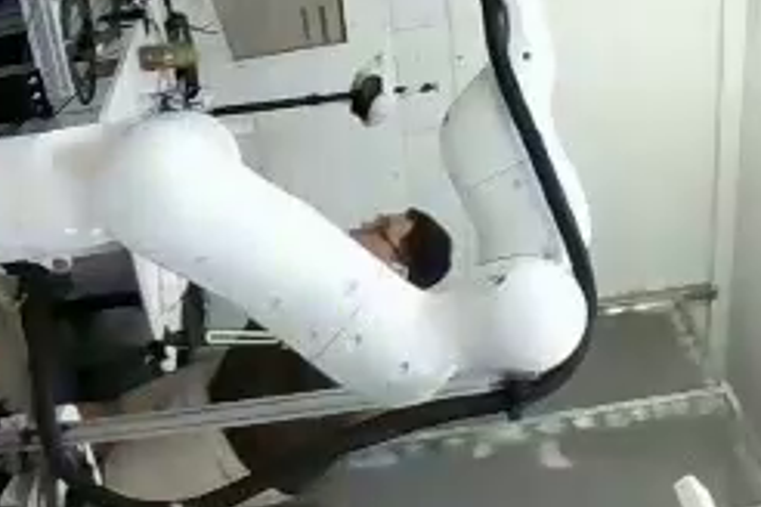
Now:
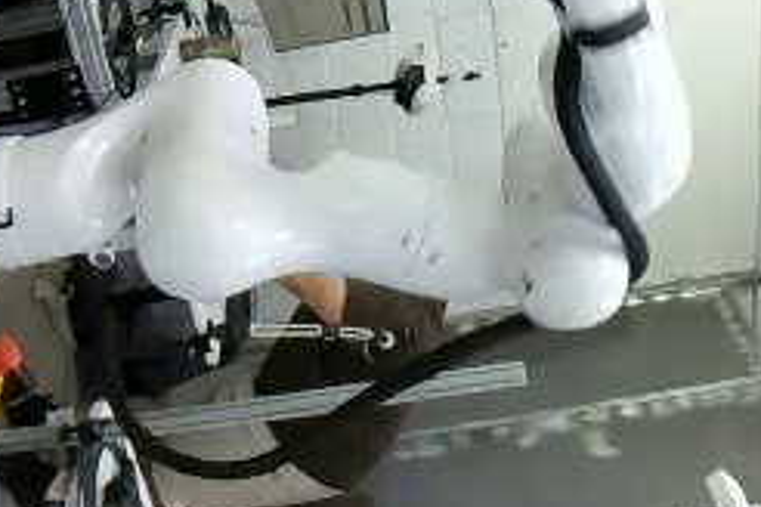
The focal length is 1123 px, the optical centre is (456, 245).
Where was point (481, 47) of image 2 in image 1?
[437, 60]
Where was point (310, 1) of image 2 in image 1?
[269, 10]
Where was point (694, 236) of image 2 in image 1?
[648, 249]
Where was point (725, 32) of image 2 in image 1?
[681, 46]
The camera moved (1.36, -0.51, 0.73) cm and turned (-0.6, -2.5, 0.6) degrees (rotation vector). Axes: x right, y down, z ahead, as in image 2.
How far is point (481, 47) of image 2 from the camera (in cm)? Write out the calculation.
Same point in image 1: (437, 60)
Lens distortion: small
Without the rotation = (437, 60) rotated by (0.6, 2.5, -0.6) degrees = (484, 48)
Shift in x = 484 - 481 = 3 px, too small to triangulate
Estimated depth ≈ 407.2 cm
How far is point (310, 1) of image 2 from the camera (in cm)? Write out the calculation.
Same point in image 1: (269, 10)
Lens distortion: small
Without the rotation = (269, 10) rotated by (0.6, 2.5, -0.6) degrees = (316, 1)
Shift in x = 316 - 310 = 6 px, too small to triangulate
Estimated depth ≈ 313.6 cm
